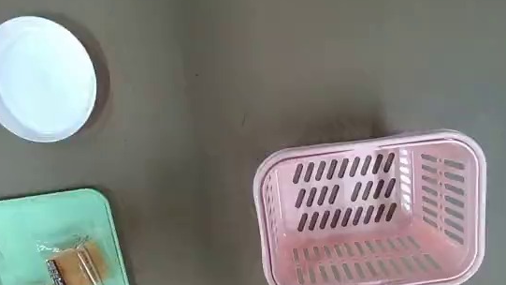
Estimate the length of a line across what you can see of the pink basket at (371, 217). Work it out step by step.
Physical size ≈ 27.4 cm
Edges: (260, 231), (485, 204)
Size in the image = √((485 - 260)² + (231 - 204)²) = 227 px
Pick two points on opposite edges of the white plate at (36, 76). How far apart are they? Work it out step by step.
Physical size ≈ 18.5 cm
Edges: (36, 17), (36, 141)
Size in the image = 141 - 17 = 124 px
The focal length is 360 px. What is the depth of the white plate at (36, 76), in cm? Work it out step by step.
Depth = focal length · physical size / size in the image = 360 · 18.5 / 124 = 53.7 cm
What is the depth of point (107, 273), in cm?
63.7
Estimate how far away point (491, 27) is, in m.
0.52
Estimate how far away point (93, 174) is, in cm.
60.0
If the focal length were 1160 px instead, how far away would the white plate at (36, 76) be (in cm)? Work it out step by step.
Depth = focal length · physical size / size in the image = 1160 · 18.5 / 124 = 173.1 cm
